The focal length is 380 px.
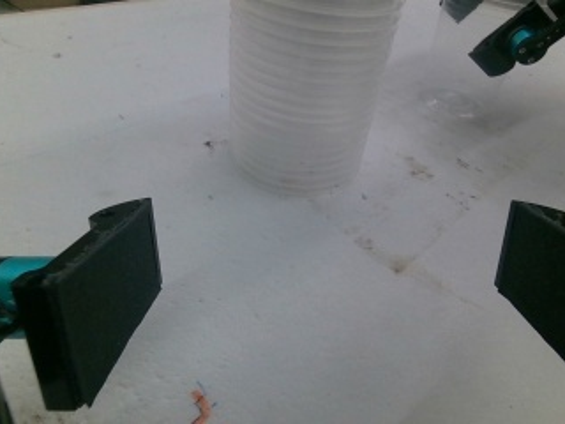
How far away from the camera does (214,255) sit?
0.157 metres

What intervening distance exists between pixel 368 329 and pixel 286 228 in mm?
57

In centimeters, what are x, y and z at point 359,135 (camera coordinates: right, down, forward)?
(3.6, -3.6, 18.1)

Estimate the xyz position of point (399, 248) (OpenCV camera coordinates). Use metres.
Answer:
(0.052, 0.016, 0.169)

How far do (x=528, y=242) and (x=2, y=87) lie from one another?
28.8cm

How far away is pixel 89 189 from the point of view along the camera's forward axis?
0.179 metres

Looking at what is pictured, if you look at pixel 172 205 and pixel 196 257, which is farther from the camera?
pixel 172 205

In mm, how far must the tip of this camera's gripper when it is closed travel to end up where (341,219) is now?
67

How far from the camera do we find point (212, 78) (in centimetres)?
27.3

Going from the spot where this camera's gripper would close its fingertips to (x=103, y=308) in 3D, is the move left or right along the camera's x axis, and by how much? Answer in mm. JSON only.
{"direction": "left", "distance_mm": 47}

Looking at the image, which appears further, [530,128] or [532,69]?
[532,69]

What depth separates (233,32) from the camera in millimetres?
161

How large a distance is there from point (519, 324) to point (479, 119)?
16.9cm

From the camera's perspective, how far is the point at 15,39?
0.953ft

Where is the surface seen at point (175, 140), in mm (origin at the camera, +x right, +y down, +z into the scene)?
(-59, -40, 214)

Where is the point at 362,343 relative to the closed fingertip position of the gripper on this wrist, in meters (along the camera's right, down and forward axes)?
(0.015, 0.039, 0.021)

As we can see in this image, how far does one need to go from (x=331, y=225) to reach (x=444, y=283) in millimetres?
54

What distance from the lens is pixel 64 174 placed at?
18.6 cm

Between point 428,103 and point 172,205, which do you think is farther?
point 428,103

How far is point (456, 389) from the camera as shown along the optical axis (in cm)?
12.5

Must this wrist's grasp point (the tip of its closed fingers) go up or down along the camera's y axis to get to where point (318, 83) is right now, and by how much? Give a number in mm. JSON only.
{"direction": "up", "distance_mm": 58}

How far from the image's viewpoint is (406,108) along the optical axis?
26.7 cm

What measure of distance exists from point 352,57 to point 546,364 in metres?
0.133

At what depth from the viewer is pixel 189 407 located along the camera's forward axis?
0.114 metres

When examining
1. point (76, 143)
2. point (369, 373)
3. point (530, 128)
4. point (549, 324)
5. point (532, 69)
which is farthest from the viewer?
point (532, 69)

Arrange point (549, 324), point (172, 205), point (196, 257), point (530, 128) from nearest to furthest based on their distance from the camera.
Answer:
1. point (549, 324)
2. point (196, 257)
3. point (172, 205)
4. point (530, 128)

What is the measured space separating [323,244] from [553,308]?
0.095 meters
